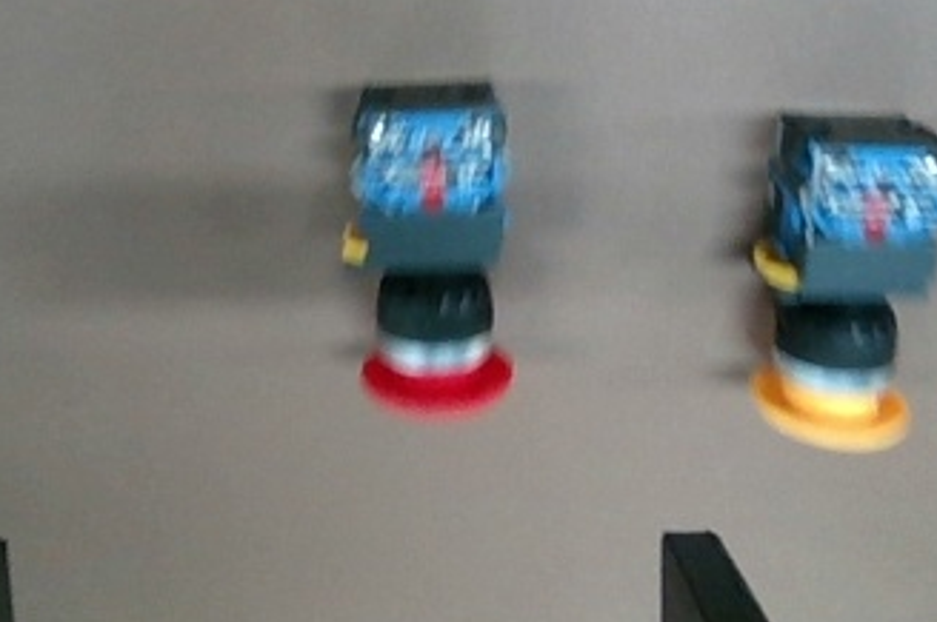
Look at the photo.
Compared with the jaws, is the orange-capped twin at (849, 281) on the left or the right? right
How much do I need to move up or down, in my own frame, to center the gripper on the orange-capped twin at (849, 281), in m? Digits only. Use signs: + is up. +0.018
